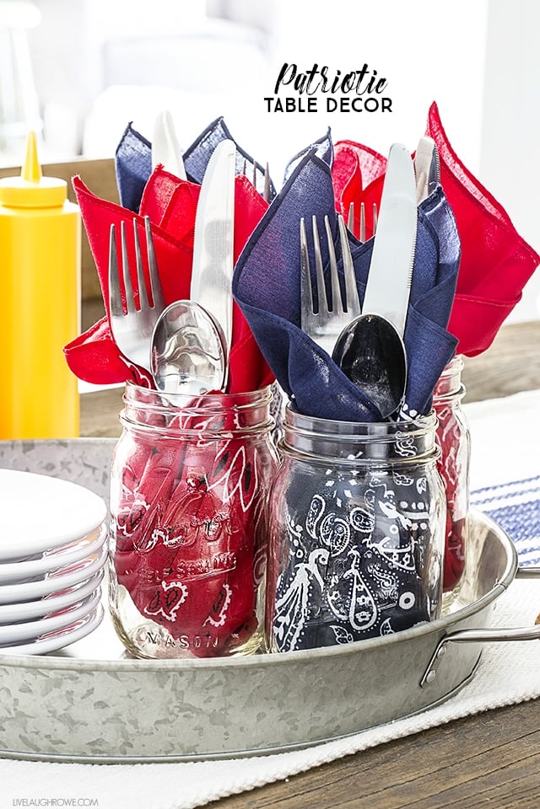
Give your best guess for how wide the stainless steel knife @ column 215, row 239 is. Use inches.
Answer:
0.7 in
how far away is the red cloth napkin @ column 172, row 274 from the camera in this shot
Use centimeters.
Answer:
82.2 cm
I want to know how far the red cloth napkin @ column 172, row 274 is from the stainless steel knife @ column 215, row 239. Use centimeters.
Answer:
4.6 cm
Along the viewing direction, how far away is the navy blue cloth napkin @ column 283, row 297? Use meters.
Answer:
0.778 m
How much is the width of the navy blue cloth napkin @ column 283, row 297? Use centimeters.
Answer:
11.2 cm
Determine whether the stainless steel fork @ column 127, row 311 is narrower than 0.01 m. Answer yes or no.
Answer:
No
